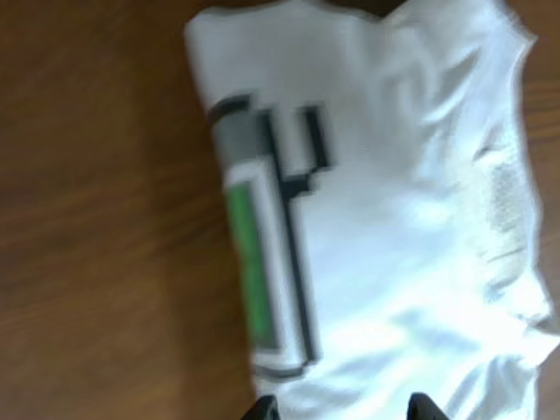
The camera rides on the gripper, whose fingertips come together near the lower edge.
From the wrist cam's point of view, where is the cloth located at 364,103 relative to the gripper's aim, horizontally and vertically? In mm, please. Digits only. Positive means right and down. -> (8, -42)
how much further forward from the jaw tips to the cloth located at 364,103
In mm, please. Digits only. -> 151
